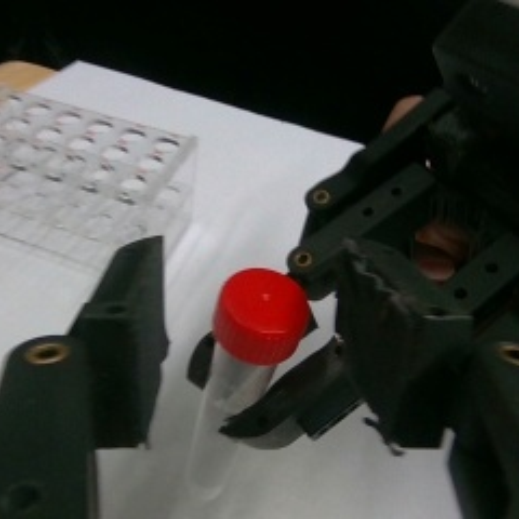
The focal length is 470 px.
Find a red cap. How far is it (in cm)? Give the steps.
Position in the image: (262, 314)
Edge pixels: (217, 302), (305, 332)
Span in pixels = sqrt((305 - 217)^2 + (332 - 302)^2) = 93 px
Physical span ≈ 2.1 cm
Depth = focal length * physical span / span in pixels = 470 * 2.1 / 93 = 10.6 cm
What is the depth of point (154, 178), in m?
0.28
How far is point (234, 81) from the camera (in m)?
1.08
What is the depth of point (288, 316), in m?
0.11
